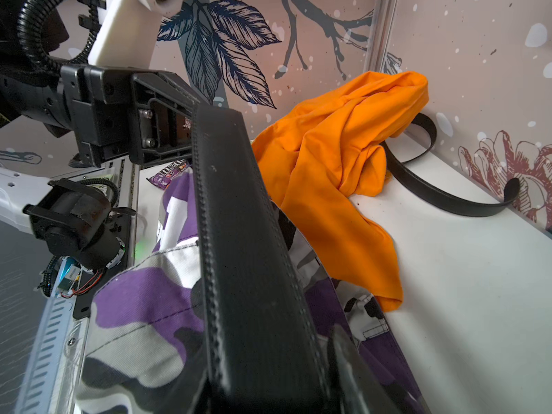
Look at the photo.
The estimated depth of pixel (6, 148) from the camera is 21.7in.
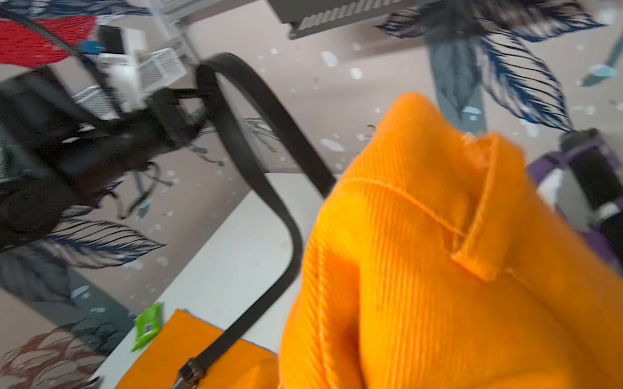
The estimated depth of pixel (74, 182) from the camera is 15.3in.
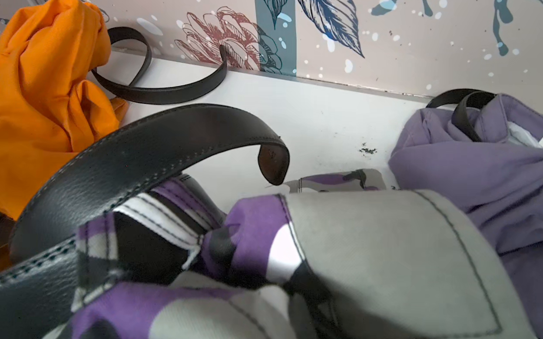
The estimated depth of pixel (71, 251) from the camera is 4.6in.
